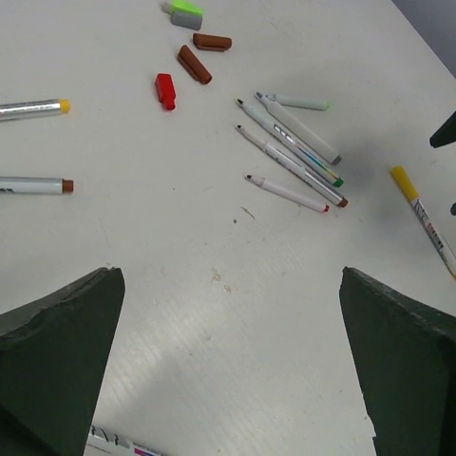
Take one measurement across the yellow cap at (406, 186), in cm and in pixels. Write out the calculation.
Physical span ≈ 4.2 cm
Endpoints: (394, 167), (414, 198)
Span in the image = √((414 - 394)² + (198 - 167)²) = 37 px
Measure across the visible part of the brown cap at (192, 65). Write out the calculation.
Physical span ≈ 4.1 cm
Endpoints: (180, 50), (207, 83)
Span in the image = √((207 - 180)² + (83 - 50)²) = 43 px
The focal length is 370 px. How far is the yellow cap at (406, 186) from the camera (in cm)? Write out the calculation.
Depth = focal length · physical span / span in the image = 370 · 4.2 / 37 = 42.0 cm
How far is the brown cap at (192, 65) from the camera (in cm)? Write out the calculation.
Depth = focal length · physical span / span in the image = 370 · 4.1 / 43 = 35.3 cm
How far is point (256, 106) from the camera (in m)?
0.381
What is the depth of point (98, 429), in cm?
21.9
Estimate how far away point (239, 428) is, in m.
0.255
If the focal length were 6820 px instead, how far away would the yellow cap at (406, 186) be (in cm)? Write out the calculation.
Depth = focal length · physical span / span in the image = 6820 · 4.2 / 37 = 774.2 cm
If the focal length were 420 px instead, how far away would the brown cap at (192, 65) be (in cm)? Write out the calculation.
Depth = focal length · physical span / span in the image = 420 · 4.1 / 43 = 40.0 cm
